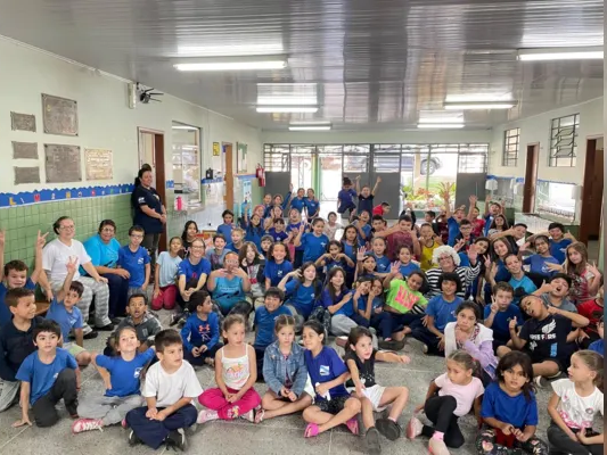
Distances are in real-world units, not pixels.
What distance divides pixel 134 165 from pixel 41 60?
2126mm

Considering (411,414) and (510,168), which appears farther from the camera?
(510,168)

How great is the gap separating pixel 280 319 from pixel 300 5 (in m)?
2.19

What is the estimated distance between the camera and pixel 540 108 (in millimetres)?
9291

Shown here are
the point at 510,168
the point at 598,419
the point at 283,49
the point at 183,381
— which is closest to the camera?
the point at 598,419

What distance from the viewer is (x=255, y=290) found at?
555 centimetres

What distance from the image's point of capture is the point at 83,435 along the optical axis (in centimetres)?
304

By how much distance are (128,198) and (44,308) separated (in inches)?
96.7

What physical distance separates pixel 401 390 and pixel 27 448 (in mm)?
2296

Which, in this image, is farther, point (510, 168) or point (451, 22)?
point (510, 168)

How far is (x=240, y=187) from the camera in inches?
480

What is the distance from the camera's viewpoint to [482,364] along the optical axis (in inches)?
139

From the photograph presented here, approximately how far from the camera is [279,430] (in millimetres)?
3134

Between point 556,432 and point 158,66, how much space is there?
5135mm

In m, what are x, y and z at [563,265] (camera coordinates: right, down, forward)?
(2.67, 0.39, 5.07)

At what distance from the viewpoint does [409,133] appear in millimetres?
14797

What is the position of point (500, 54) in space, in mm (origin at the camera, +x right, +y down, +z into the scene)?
(1964, -1732, 4905)

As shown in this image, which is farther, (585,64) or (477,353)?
(585,64)

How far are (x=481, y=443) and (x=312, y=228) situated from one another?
3915mm

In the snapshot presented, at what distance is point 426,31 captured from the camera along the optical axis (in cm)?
413

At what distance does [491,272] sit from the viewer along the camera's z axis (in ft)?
16.5

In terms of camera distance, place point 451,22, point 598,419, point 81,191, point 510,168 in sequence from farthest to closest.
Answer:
1. point 510,168
2. point 81,191
3. point 451,22
4. point 598,419

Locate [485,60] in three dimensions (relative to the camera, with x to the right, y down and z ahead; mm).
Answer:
(1926, -1765, 5202)
